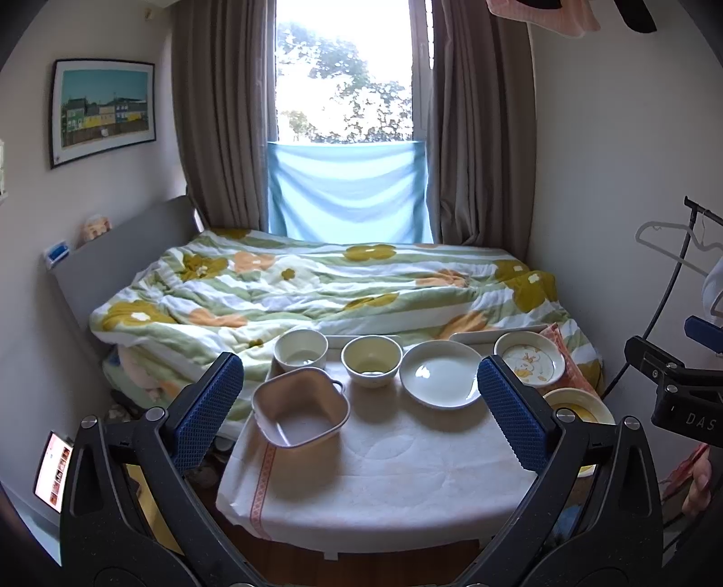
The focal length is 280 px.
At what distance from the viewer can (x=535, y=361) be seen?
470mm

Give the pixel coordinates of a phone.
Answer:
[53, 471]

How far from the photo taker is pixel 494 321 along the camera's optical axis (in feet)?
2.66

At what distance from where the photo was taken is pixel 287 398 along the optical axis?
423 millimetres

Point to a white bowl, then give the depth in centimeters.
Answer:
[301,349], 54.3 centimeters

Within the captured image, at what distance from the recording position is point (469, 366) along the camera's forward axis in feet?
1.59

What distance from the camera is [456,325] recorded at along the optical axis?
800 mm

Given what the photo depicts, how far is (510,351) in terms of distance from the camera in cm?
50.3

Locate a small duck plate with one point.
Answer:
[530,364]

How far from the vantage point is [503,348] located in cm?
50.5

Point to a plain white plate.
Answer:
[439,374]

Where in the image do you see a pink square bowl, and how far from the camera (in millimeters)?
(301, 412), 423 millimeters

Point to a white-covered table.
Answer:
[384,470]

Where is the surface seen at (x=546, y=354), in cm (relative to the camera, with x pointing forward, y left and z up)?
(47.5, -38.7, -10.8)

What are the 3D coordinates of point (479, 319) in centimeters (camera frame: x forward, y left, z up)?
(80.0, -36.7, -5.1)

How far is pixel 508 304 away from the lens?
0.87m
